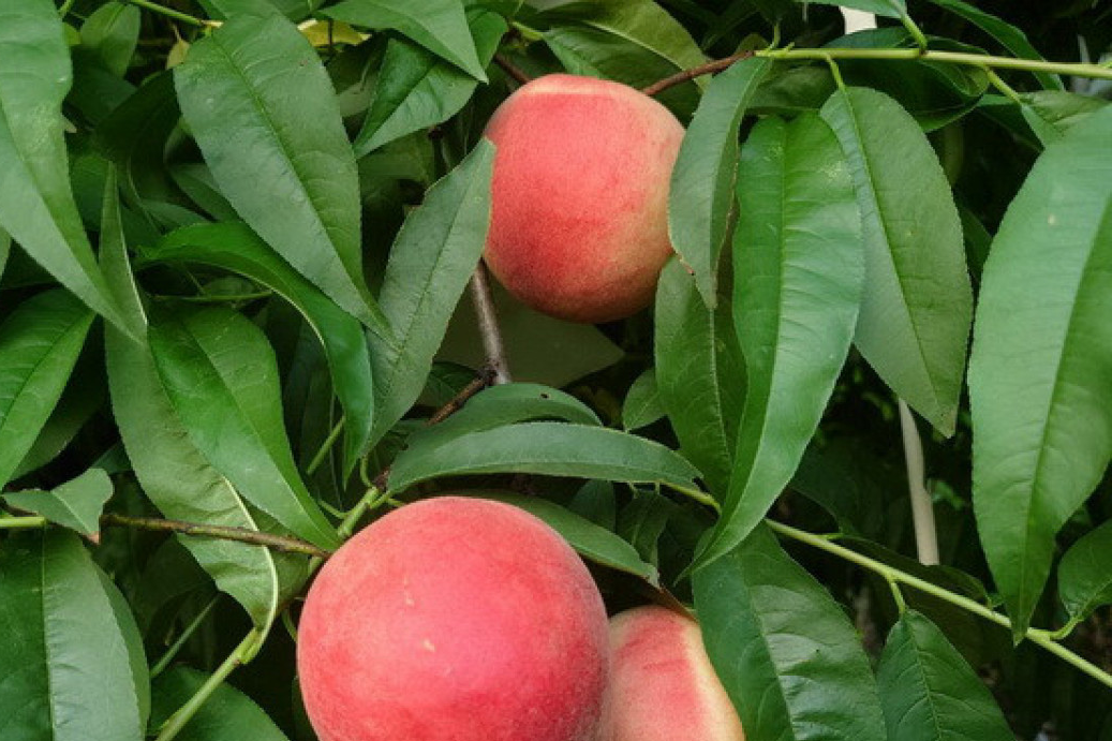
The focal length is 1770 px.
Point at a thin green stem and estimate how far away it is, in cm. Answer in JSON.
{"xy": [201, 696], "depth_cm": 45.2}
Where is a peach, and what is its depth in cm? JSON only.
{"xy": [457, 669], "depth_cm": 41.2}
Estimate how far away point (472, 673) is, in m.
0.41
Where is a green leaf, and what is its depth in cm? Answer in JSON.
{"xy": [786, 308], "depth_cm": 42.6}
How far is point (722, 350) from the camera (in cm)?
45.9
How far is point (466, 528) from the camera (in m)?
0.43
